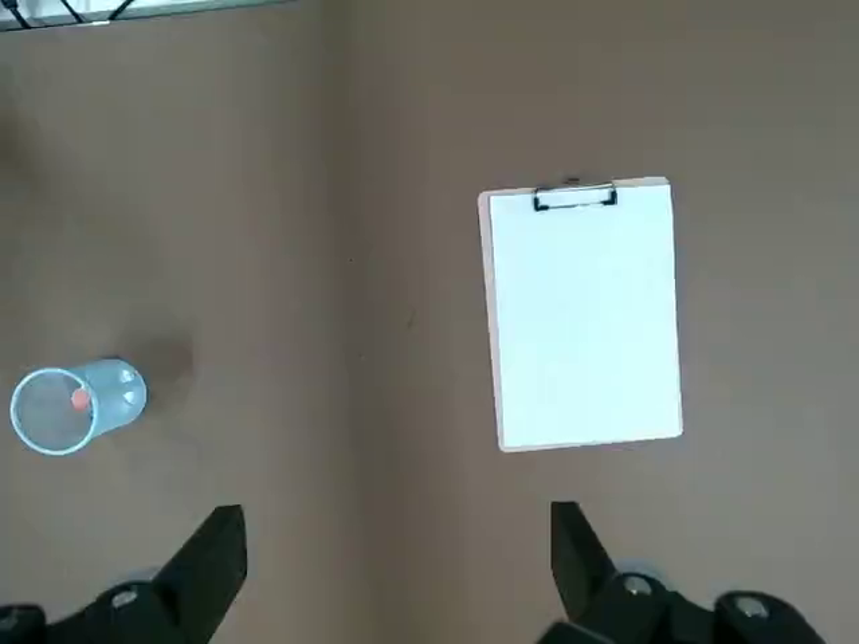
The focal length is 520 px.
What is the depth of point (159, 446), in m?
0.625
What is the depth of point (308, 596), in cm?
63.5
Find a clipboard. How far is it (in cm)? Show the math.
Position in the image: (584, 315)
Edges: (573, 187), (594, 444)
Size in the image = √((594 − 573)² + (444 − 187)²) = 258 px
Real size ≈ 30.6 cm
Distance = focal length × real size ÷ size in the image = 520 × 30.6 ÷ 258 = 61.7 cm
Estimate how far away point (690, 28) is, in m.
0.595
